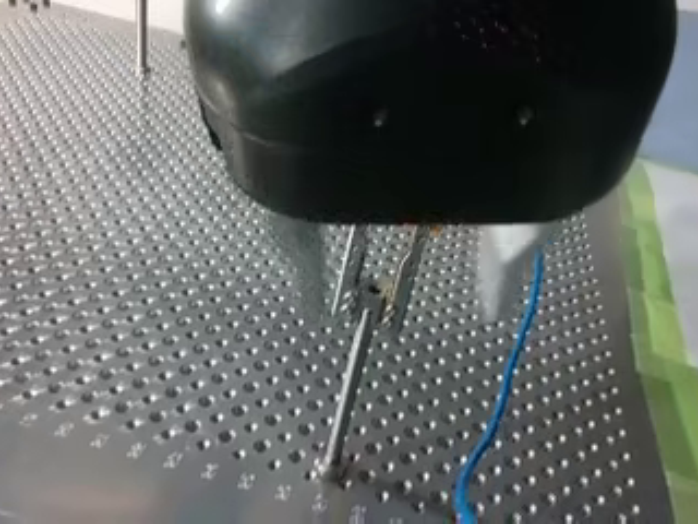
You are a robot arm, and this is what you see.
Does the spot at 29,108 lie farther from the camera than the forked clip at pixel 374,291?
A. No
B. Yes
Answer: B
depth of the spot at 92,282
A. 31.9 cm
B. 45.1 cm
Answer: B
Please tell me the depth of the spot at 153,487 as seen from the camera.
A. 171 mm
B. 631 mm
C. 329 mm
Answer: C
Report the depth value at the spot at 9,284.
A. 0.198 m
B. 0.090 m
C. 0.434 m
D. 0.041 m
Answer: C
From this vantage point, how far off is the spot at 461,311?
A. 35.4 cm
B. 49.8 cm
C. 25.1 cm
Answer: B
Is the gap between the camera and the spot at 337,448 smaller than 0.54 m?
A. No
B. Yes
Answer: B
